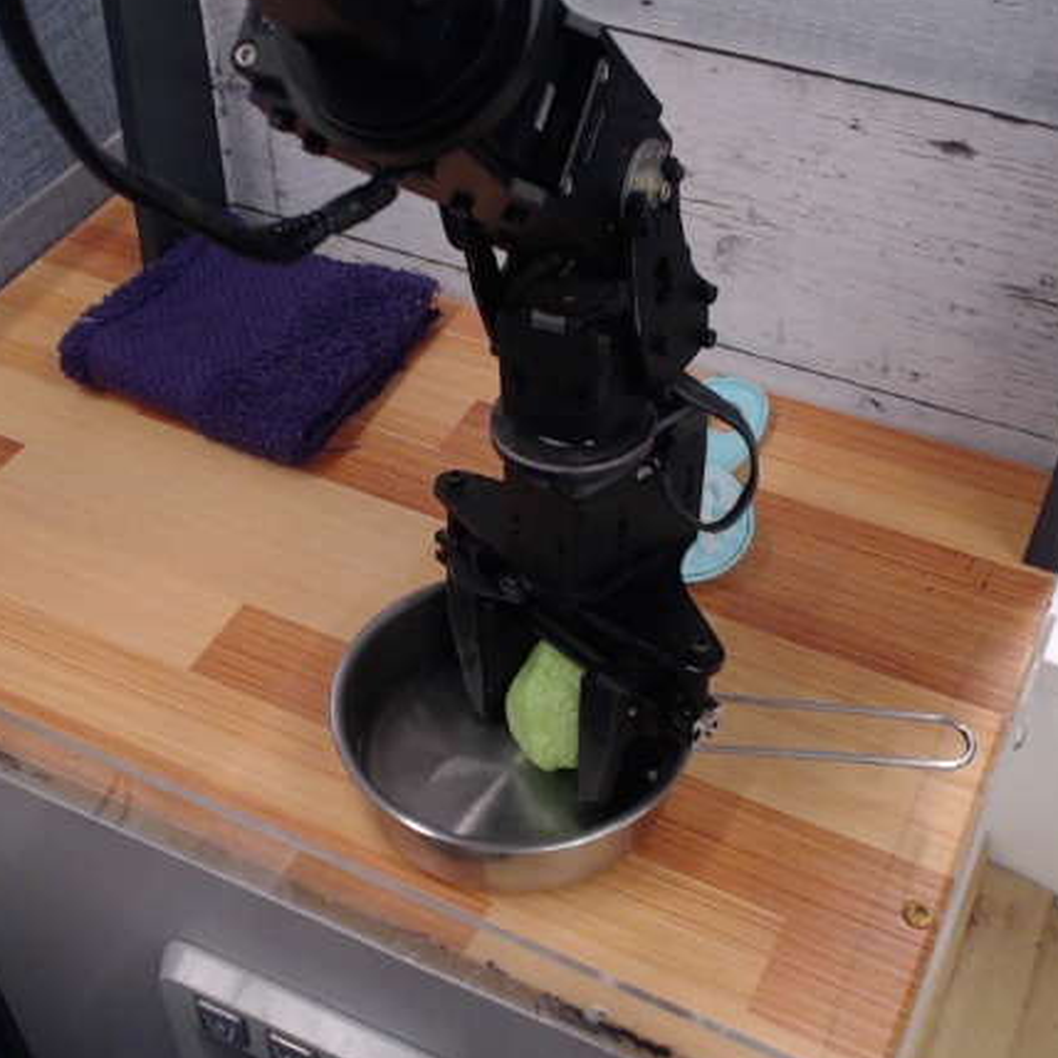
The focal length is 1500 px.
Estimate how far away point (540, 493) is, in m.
0.366
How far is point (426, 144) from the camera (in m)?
0.248
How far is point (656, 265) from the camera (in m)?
0.323
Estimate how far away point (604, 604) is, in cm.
37.6
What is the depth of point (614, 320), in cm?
33.2
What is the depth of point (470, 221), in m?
0.330
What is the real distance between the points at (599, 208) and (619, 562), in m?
0.108
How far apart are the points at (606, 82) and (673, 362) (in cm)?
8.1
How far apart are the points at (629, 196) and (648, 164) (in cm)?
1.0
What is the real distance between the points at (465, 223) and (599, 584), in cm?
9.9
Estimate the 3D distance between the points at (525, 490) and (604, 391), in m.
0.041
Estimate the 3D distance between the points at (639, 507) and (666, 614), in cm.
2.7
